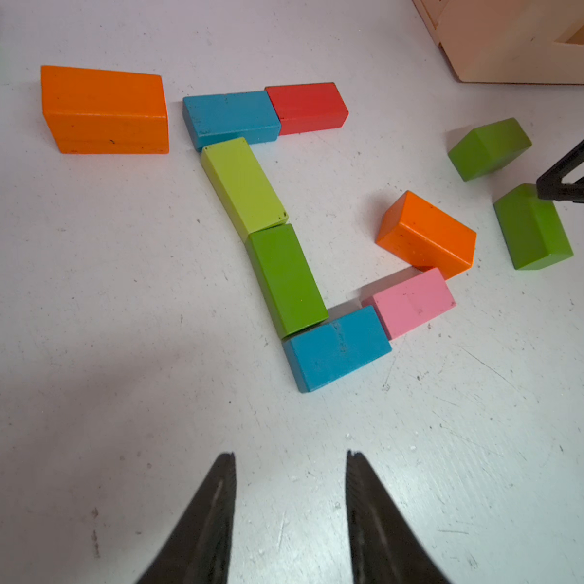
Prompt: the 3d offset from hand to the spare orange block at pixel x=105, y=108 in hand frame
Response: left by 9.7 centimetres / up by 8.9 centimetres / forward by 13.2 centimetres

